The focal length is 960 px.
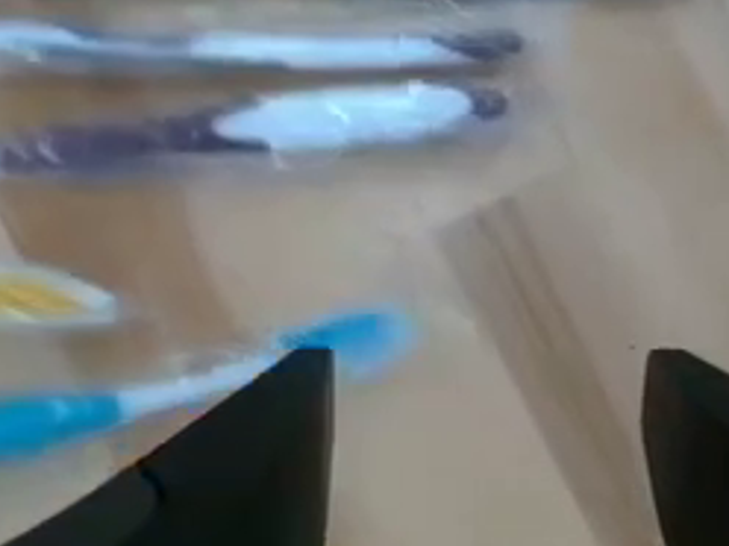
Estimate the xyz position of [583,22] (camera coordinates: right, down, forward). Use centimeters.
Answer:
(5.9, -6.7, 25.1)

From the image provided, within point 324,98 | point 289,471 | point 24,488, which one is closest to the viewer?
point 289,471

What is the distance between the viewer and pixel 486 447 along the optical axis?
0.738ft

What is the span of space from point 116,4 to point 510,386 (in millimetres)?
132

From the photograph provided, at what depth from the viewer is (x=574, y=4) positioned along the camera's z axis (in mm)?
252

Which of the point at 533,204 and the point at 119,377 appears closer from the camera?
the point at 119,377

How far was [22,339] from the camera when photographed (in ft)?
0.697

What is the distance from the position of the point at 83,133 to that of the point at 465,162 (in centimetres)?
9.1

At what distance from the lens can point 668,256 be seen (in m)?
0.242

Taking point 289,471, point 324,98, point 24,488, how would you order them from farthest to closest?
point 324,98 > point 24,488 > point 289,471

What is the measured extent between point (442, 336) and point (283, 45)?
8.0cm

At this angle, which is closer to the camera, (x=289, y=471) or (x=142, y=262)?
(x=289, y=471)

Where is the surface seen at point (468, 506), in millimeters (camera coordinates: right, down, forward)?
(24, 53, 222)

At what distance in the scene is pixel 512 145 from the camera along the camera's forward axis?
24.1 cm

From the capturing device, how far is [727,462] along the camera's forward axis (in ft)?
0.273

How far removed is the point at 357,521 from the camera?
0.711 ft

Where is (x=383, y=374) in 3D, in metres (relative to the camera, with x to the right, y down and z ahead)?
(0.005, 0.023, 0.224)

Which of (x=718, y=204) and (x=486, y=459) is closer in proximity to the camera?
(x=486, y=459)

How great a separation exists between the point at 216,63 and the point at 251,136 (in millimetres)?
21

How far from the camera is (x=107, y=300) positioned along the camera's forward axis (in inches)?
8.35

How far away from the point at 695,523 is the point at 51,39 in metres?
0.180

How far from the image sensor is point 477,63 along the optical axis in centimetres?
24.3
